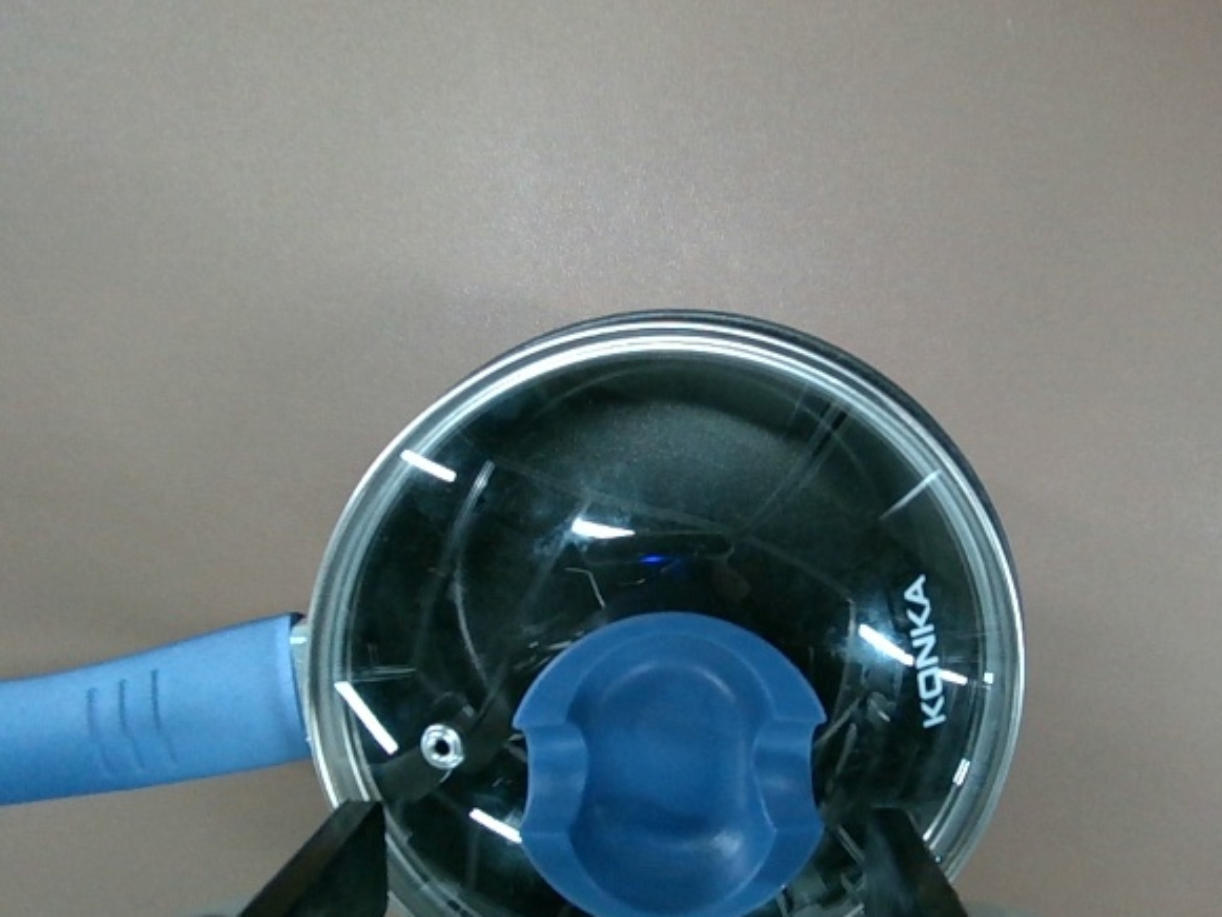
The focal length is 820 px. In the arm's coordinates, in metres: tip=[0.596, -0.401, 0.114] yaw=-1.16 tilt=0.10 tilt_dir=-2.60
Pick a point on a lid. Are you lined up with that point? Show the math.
Lid: pixel (718, 472)
Going straight down, the gripper lands at: (628, 822)
Gap right in the image ≈ 0.021 m
Gap up in the image ≈ 0.065 m
Image right, in the arm's axes = (cos(yaw), sin(yaw)) = (cos(-1.16), sin(-1.16)) = (0.399, -0.917)
Image up, in the arm's axes = (-sin(yaw), cos(yaw)) = (0.917, 0.399)
Move = gap right × image right + gap up × image up = 0.021 × (0.399, -0.917) + 0.065 × (0.917, 0.399) = (0.068, 0.007) m
Goal = tip + move = (0.596, -0.401) + (0.068, 0.007) = (0.664, -0.394) m
Distance to move = √(0.068² + 0.007²) = 0.068 m
Lined up (within 0.02 m)? 0.068 ≥ 0.02, so no
